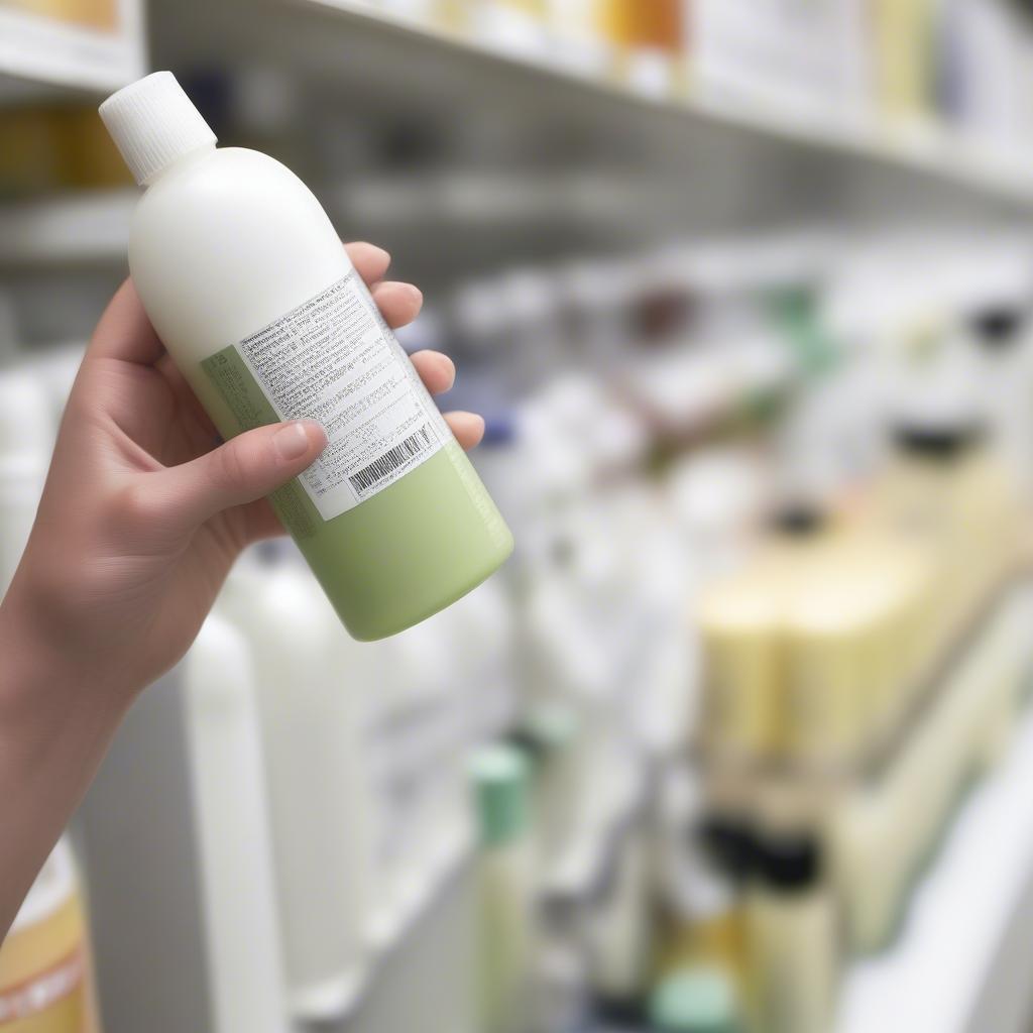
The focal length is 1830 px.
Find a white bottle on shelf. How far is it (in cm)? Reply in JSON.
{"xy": [310, 780], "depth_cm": 74.0}
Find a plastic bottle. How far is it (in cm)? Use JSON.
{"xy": [300, 361], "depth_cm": 56.9}
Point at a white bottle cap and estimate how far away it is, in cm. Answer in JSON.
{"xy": [154, 124], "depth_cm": 57.8}
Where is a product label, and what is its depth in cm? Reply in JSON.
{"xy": [336, 394], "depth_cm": 57.3}
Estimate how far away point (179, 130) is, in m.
0.580
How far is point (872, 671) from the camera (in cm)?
104.3
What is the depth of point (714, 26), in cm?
107.1
